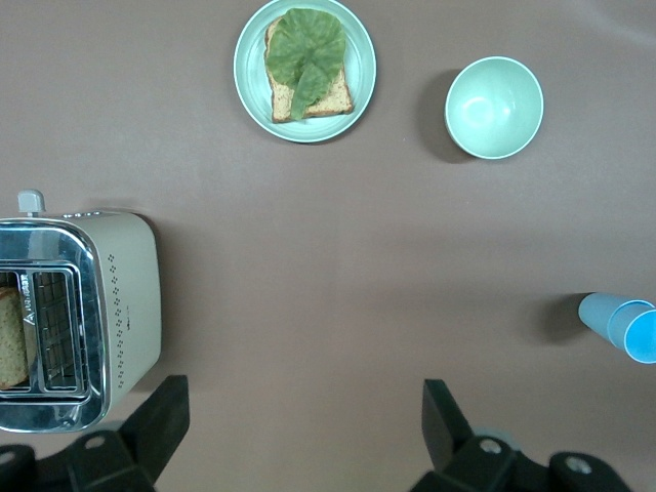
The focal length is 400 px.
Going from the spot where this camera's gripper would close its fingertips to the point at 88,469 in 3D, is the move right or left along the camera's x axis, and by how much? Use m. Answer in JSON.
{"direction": "left", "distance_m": 0.049}

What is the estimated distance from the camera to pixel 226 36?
56.7 centimetres

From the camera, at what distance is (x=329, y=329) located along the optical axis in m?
0.634

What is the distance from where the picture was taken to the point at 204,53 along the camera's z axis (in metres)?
0.570

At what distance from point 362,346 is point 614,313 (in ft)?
1.195

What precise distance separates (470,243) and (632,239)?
0.260 meters

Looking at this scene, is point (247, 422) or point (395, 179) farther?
point (247, 422)

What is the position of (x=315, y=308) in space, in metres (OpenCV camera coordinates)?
(-0.025, 0.091, 0.628)

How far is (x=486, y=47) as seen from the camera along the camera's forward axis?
22.75 inches

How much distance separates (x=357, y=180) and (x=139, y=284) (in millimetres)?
340

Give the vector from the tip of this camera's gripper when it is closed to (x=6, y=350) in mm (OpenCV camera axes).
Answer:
(-347, 47, 269)

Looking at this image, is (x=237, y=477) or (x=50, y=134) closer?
(x=50, y=134)

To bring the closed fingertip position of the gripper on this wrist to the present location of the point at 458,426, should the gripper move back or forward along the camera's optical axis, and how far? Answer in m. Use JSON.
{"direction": "back", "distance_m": 0.048}

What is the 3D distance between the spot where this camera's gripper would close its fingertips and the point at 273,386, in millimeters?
515

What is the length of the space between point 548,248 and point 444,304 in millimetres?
187

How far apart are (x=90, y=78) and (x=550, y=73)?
2.217 feet

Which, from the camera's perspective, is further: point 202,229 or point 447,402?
point 202,229

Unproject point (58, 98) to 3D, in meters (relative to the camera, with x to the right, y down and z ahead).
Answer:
(-0.397, -0.221, 0.574)

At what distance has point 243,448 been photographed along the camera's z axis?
0.661 meters

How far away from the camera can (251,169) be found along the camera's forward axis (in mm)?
596

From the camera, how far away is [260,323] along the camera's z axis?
630 millimetres

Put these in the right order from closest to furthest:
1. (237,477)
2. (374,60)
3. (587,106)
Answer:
(374,60) → (587,106) → (237,477)

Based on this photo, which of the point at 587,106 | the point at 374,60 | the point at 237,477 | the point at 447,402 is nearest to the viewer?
the point at 447,402

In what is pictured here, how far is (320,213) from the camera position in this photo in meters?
0.608

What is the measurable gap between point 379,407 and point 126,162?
1.815 feet

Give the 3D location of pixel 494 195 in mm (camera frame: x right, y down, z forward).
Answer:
(251, -85, 610)

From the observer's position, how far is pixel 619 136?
601 millimetres
